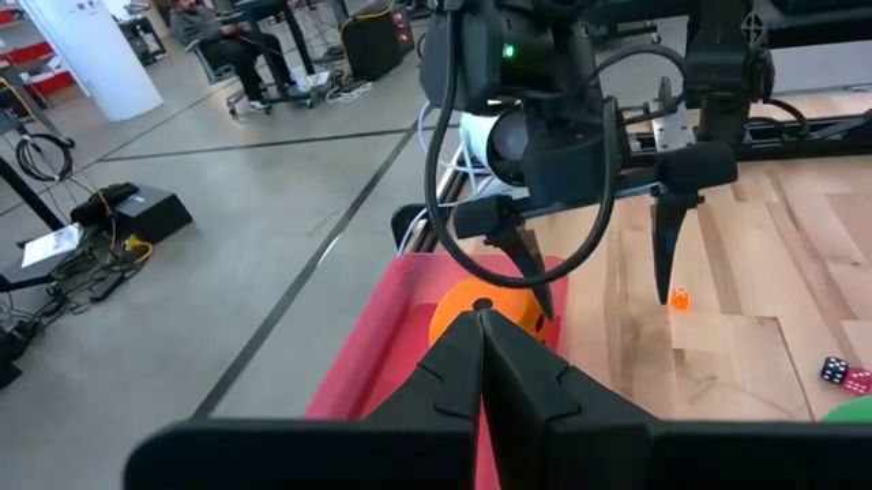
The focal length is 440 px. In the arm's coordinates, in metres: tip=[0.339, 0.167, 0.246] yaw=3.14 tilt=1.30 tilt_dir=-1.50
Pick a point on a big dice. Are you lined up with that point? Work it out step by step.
Big dice: pixel (834, 369)
Spot straight below the gripper: below the image
Error right in the image ≈ 0.231 m
Error up in the image ≈ 0.135 m
Image right, in the arm's axes = (cos(yaw), sin(yaw)) = (cos(3.14), sin(3.14)) = (-1.000, 0.002)
Image up, in the arm's axes = (-sin(yaw), cos(yaw)) = (-0.002, -1.000)
Move = error right · image right + error up · image up = 0.231 · (-1.000, 0.002) + 0.135 · (-0.002, -1.000) = (-0.231, -0.135) m
Target = tip + move = (0.339, 0.167) + (-0.231, -0.135) = (0.108, 0.032) m
Distance to move = √((-0.231)² + (-0.135)²) = 0.268 m
Lined up (within 0.02 m)? 0.268 ≥ 0.02, so no
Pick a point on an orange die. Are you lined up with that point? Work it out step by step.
Orange die: pixel (679, 300)
Spot straight below the gripper: below the image
Error right in the image ≈ 0.159 m
Error up in the image ≈ 0.232 m
Image right, in the arm's axes = (cos(yaw), sin(yaw)) = (cos(3.14), sin(3.14)) = (-1.000, 0.002)
Image up, in the arm's axes = (-sin(yaw), cos(yaw)) = (-0.002, -1.000)
Move = error right · image right + error up · image up = 0.159 · (-1.000, 0.002) + 0.232 · (-0.002, -1.000) = (-0.159, -0.232) m
Target = tip + move = (0.339, 0.167) + (-0.159, -0.232) = (0.180, -0.065) m
Distance to move = √((-0.159)² + (-0.232)²) = 0.281 m
Lined up (within 0.02 m)? 0.281 ≥ 0.02, so no
